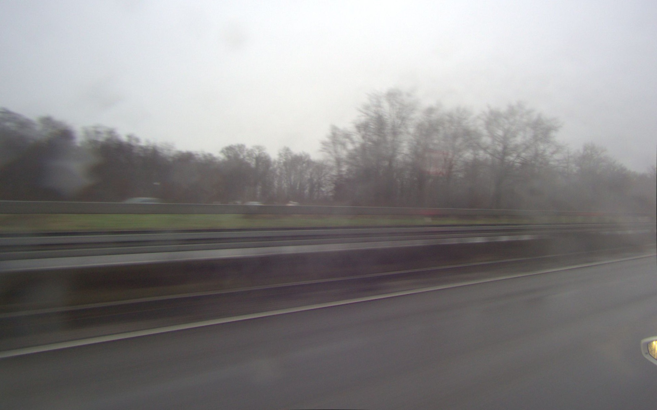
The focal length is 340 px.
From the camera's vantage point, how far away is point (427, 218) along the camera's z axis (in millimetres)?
28397

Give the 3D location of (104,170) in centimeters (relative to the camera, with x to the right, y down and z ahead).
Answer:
(-369, -58, 547)

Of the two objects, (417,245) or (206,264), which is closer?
(206,264)

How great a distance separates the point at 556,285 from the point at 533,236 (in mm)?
6744

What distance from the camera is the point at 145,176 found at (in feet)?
19.1

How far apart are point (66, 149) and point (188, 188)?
6.14ft

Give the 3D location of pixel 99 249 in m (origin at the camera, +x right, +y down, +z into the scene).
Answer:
(-3.67, 0.65, 5.34)

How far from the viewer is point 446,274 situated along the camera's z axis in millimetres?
7795

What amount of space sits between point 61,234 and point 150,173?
68.6 inches

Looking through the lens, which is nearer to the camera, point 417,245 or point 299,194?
point 299,194

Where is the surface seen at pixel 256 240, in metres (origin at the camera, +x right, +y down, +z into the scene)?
(-1.47, 0.62, 6.67)

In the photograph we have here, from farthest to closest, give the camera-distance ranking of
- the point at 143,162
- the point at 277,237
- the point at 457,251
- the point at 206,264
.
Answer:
the point at 457,251
the point at 277,237
the point at 206,264
the point at 143,162

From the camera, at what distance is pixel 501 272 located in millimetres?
7651

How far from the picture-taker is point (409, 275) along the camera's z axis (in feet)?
24.1

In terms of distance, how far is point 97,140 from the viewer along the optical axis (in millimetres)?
5296

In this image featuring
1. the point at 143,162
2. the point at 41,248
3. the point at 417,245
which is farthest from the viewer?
the point at 417,245

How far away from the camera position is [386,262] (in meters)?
7.81

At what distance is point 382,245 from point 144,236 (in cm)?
612

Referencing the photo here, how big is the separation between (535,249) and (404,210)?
439 cm

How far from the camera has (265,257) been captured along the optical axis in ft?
24.0

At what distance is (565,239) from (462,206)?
13.7ft

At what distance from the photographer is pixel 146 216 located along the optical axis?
5811mm

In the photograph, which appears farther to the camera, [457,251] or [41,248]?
[457,251]
